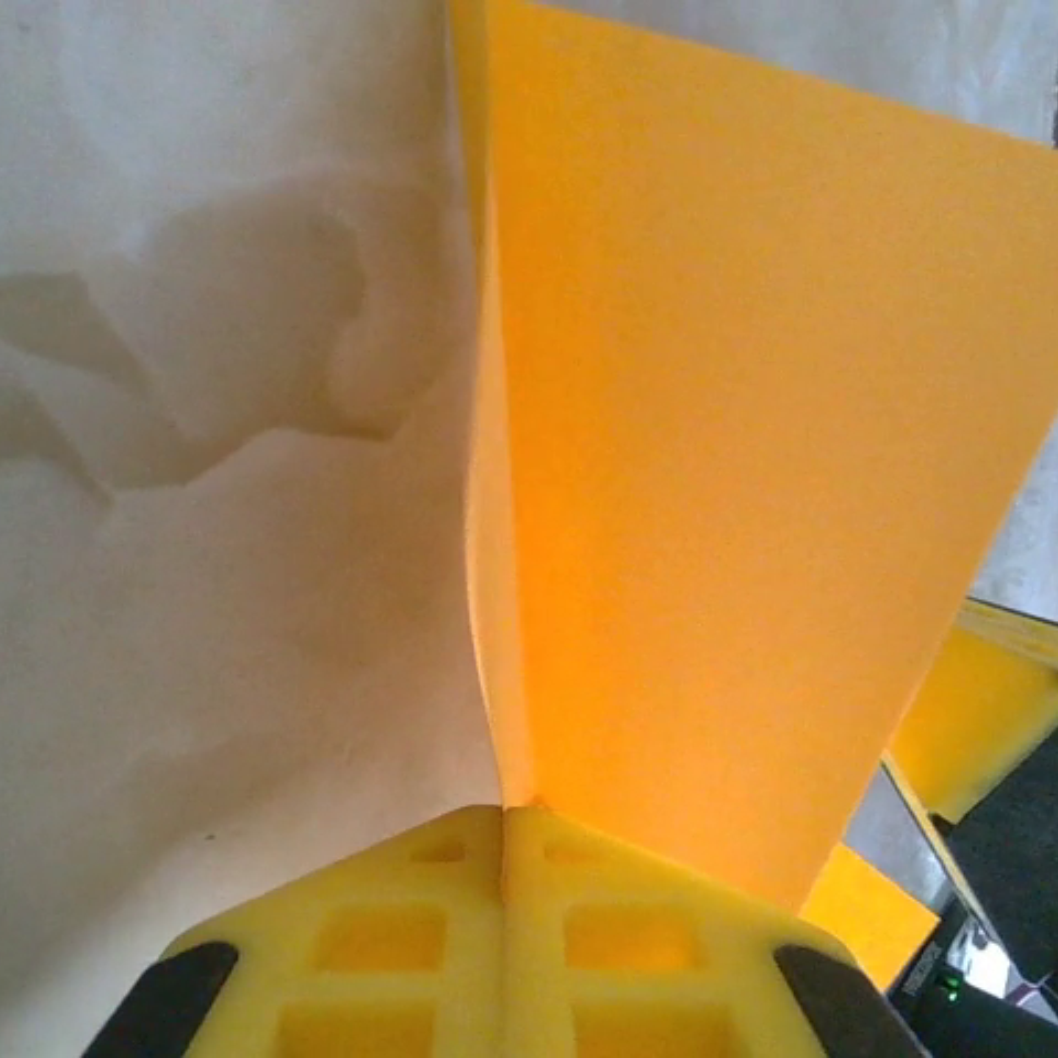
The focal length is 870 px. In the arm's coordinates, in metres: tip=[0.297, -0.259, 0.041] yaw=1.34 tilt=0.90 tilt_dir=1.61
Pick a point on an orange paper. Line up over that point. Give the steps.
Orange paper: at (792, 309)
Spot straight below the gripper: (346, 774)
Gap right in the image ≈ 0.039 m
Gap up in the image ≈ 0.058 m
Image right, in the arm's axes = (cos(yaw), sin(yaw)) = (cos(1.34), sin(1.34)) = (0.229, 0.973)
Image up, in the arm's axes = (-sin(yaw), cos(yaw)) = (-0.973, 0.229)
Move = gap right × image right + gap up × image up = 0.039 × (0.229, 0.973) + 0.058 × (-0.973, 0.229) = (-0.048, 0.051) m
Target = tip + move = (0.297, -0.259) + (-0.048, 0.051) = (0.249, -0.208) m
Distance to move = √((-0.048)² + 0.051²) = 0.070 m
Lined up before moving (within 0.02 m)? 0.070 ≥ 0.02, so no
